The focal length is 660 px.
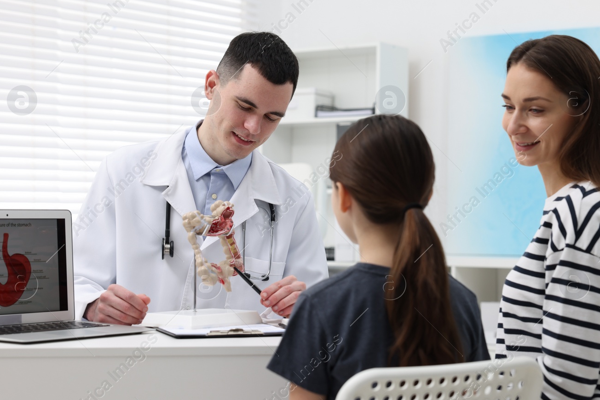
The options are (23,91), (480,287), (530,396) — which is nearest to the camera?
(530,396)

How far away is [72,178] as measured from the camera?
121 inches

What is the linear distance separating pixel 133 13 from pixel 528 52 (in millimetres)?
2402

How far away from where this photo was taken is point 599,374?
4.06 ft

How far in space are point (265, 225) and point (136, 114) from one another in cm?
163

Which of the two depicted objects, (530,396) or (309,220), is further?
(309,220)

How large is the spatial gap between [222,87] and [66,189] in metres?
1.38

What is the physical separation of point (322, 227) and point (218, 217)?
7.56ft

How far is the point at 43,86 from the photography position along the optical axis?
2971mm

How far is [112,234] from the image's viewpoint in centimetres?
193

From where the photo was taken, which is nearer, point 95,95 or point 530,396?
point 530,396

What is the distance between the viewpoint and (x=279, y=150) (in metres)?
4.02

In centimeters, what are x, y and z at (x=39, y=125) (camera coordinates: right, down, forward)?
(-117, -34, 295)

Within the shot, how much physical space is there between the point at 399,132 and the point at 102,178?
115 centimetres

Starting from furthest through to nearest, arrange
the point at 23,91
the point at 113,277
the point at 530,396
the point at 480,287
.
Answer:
the point at 480,287 > the point at 23,91 > the point at 113,277 > the point at 530,396

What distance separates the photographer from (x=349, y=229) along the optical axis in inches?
47.0

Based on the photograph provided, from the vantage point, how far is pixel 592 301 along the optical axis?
1.18 m

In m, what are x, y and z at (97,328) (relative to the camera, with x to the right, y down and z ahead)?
(-0.42, 0.27, 1.37)

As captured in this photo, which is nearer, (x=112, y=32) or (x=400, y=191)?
(x=400, y=191)

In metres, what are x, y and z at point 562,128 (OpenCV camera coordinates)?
(0.55, -0.15, 1.36)

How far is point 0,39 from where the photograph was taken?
2.86 meters

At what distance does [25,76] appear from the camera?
292 centimetres

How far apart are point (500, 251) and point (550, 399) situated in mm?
2268
